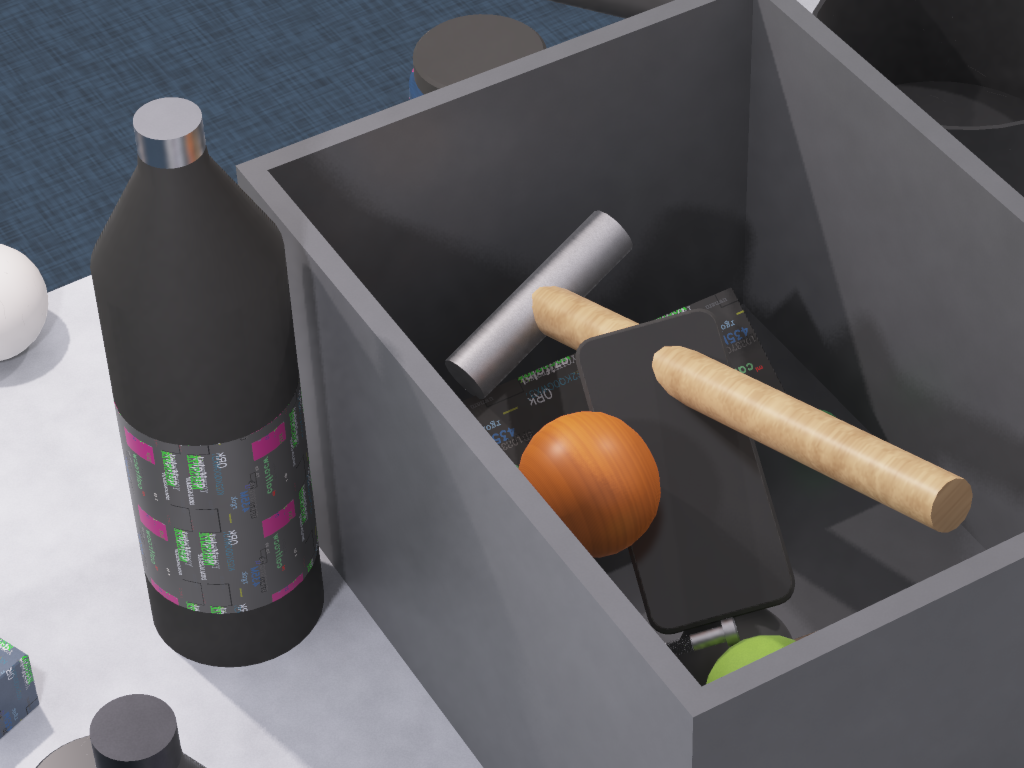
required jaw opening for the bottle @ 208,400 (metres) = 0.09
